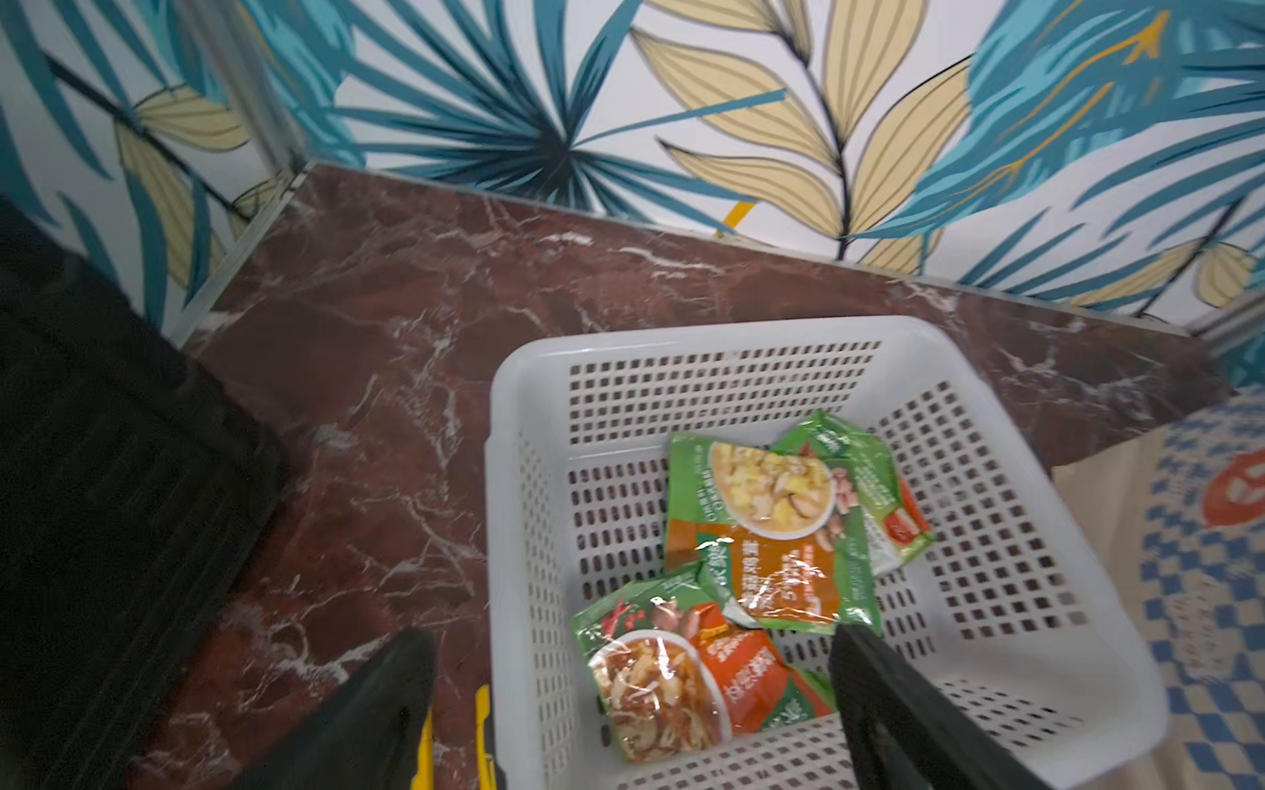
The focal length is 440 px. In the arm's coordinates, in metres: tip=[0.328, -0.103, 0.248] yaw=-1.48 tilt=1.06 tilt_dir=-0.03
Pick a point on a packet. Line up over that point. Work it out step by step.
Packet: pixel (696, 681)
Going straight down, the gripper lands at: (562, 679)
Offset right in the image: about 0.084 m
Offset up in the image: about -0.001 m
Image right, in the arm's axes = (cos(yaw), sin(yaw)) = (cos(-1.48), sin(-1.48)) = (0.091, -0.996)
Image up, in the arm's axes = (-sin(yaw), cos(yaw)) = (0.996, 0.091)
Move = offset right * image right + offset up * image up = 0.084 * (0.091, -0.996) + (-0.001) * (0.996, 0.091) = (0.007, -0.084) m
New position = tip + move = (0.328, -0.103) + (0.007, -0.084) = (0.335, -0.187) m
Length of the move = sqrt(0.007^2 + (-0.084)^2) = 0.084 m
Lined up before moving (within 0.02 m)? 0.084 >= 0.02, so no
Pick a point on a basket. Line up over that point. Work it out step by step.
Basket: pixel (1003, 613)
Going straight down, the gripper lands at: (562, 679)
Offset right in the image: about 0.295 m
Offset up in the image: about 0.036 m
Image right, in the arm's axes = (cos(yaw), sin(yaw)) = (cos(-1.48), sin(-1.48)) = (0.091, -0.996)
Image up, in the arm's axes = (-sin(yaw), cos(yaw)) = (0.996, 0.091)
Move = offset right * image right + offset up * image up = 0.295 * (0.091, -0.996) + 0.036 * (0.996, 0.091) = (0.063, -0.291) m
New position = tip + move = (0.328, -0.103) + (0.063, -0.291) = (0.391, -0.394) m
Length of the move = sqrt(0.063^2 + (-0.291)^2) = 0.298 m
Lined up before moving (within 0.02 m)? 0.298 >= 0.02, so no
